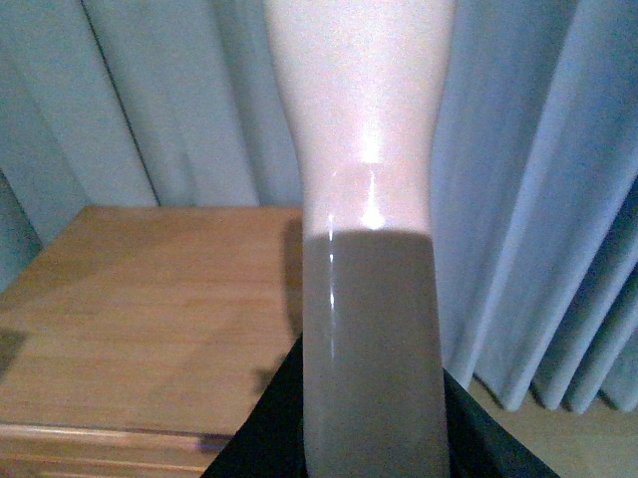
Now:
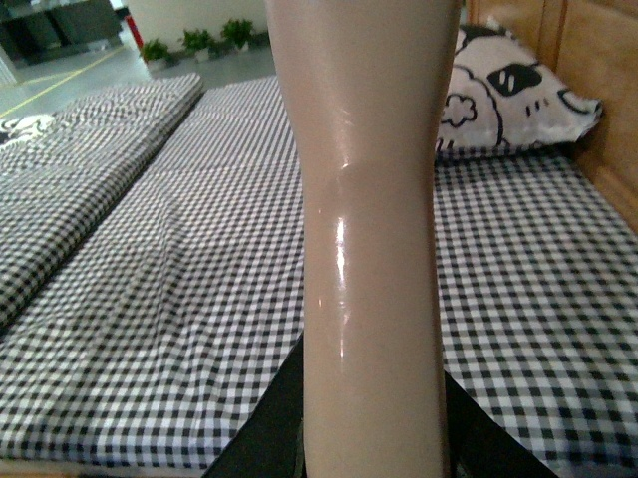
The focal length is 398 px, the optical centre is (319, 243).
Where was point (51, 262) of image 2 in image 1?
out of view
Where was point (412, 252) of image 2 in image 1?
moved
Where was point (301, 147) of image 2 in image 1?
moved
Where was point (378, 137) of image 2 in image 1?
moved
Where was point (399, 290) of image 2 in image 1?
moved
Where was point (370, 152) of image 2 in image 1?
moved
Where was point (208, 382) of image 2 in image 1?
out of view
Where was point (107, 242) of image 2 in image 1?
out of view
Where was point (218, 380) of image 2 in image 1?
out of view
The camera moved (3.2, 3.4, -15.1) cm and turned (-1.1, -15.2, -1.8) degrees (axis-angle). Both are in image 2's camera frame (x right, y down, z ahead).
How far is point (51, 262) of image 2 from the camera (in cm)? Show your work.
Same point in image 1: out of view, so can't triangulate
Depth by eye ≈ 80.2 cm
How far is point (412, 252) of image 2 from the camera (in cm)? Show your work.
Same point in image 1: it moved, so can't triangulate
Depth by eye ≈ 6.8 cm
